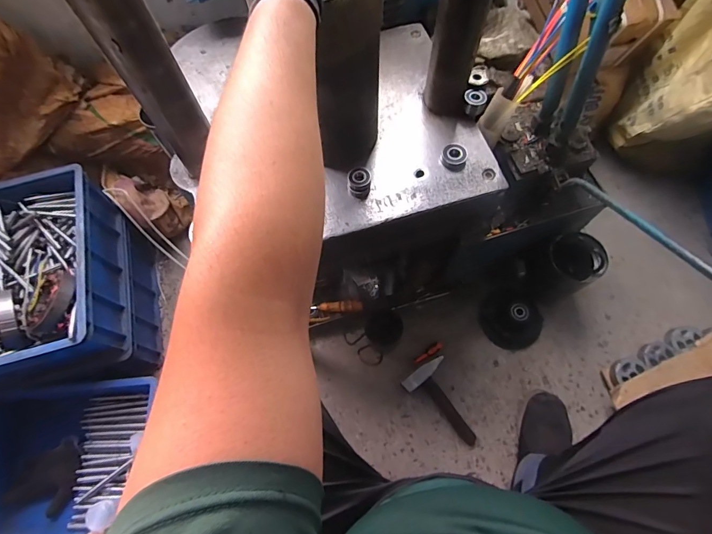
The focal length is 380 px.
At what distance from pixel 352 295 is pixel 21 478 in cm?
84.8

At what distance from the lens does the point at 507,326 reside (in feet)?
3.066

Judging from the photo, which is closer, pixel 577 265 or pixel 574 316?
pixel 577 265

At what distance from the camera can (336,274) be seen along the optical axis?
3.057ft

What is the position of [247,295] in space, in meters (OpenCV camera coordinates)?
(-0.057, 0.015, 0.198)

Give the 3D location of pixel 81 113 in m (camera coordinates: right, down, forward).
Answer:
(-0.643, -0.360, 0.891)

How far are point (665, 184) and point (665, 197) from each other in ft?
0.117

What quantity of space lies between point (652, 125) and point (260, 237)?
1103mm

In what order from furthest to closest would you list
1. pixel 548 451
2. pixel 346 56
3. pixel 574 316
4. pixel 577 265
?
1. pixel 574 316
2. pixel 577 265
3. pixel 548 451
4. pixel 346 56

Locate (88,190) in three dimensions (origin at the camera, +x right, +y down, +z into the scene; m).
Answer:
(-0.589, -0.168, 0.831)

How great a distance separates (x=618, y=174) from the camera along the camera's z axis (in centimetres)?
110.2

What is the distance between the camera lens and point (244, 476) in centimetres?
17.0

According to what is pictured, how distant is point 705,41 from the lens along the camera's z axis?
0.830 metres

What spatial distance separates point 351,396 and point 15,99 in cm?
101.1

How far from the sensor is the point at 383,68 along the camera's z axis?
0.676m

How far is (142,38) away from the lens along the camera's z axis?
1.332ft

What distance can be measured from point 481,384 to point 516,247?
13.06 inches

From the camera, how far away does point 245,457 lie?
0.173 metres

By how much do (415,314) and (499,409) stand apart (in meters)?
0.290

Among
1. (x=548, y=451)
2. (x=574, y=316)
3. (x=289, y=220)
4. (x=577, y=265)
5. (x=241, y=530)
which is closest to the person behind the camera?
(x=241, y=530)

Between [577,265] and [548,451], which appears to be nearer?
[548,451]

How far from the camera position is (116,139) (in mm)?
902

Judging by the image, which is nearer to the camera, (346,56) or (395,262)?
(346,56)
